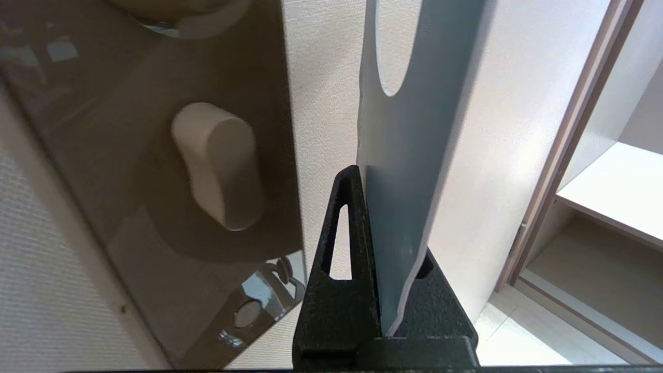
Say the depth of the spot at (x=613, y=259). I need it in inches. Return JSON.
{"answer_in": 45.5}
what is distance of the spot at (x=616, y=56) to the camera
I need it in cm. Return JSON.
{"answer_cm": 76.2}
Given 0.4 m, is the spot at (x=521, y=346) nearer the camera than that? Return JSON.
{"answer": false}
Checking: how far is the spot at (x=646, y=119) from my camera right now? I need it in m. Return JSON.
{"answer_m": 1.116}
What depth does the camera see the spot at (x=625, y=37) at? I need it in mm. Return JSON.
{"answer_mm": 744}
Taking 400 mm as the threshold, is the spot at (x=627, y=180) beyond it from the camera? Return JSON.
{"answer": true}
